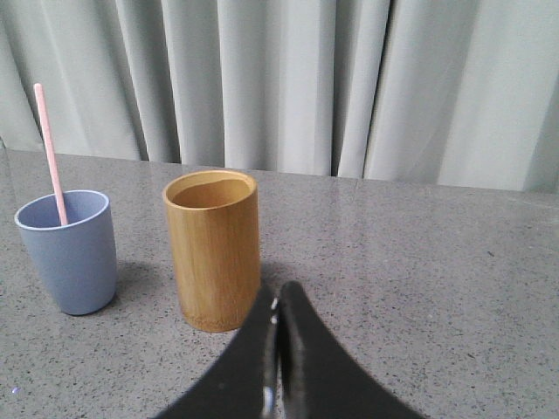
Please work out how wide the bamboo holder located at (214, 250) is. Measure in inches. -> 3.0 inches
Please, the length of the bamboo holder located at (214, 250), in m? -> 0.149 metres
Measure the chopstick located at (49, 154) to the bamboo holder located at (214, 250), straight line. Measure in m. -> 0.198 metres
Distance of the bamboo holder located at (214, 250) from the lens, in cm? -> 35.0 centimetres
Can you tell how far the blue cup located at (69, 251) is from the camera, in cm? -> 37.2 centimetres
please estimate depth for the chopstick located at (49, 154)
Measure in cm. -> 41.5 centimetres
